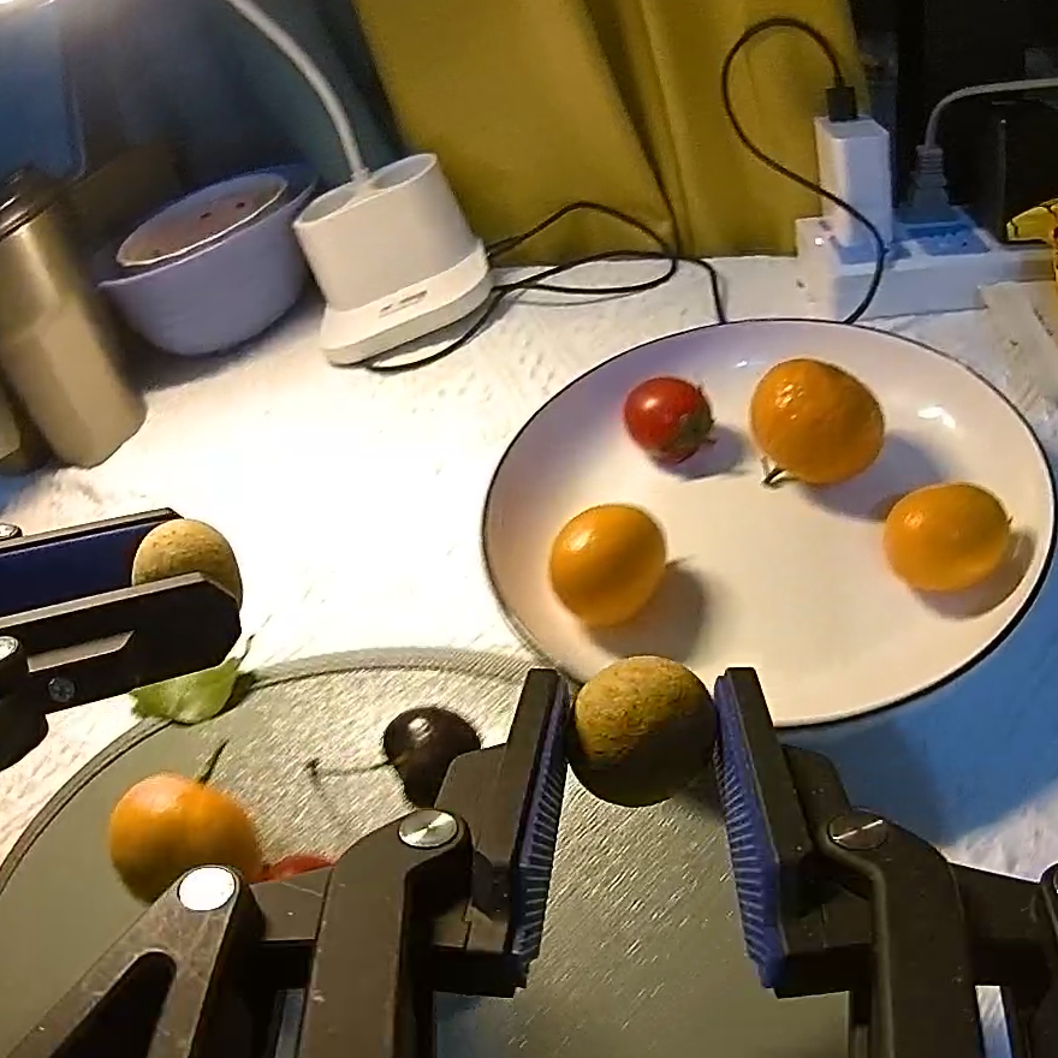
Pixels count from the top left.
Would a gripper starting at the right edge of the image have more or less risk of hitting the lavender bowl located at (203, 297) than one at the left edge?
less
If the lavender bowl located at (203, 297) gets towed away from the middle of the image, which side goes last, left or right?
right
